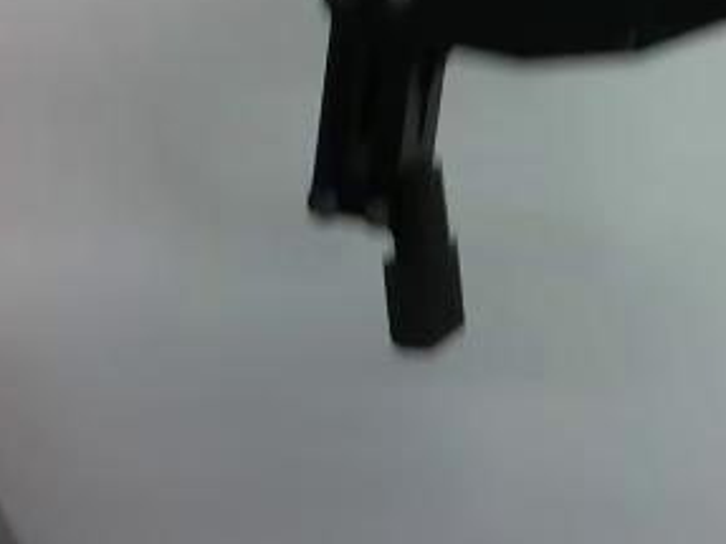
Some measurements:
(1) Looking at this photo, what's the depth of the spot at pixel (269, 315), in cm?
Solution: about 38.2cm
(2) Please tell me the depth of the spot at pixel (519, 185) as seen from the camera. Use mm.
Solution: about 398mm
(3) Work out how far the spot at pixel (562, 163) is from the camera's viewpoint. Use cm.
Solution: about 40.1cm
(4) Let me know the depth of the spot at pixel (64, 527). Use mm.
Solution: about 354mm
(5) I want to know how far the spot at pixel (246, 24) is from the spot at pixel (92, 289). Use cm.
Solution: about 9.6cm
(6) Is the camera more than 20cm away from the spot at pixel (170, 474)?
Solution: yep
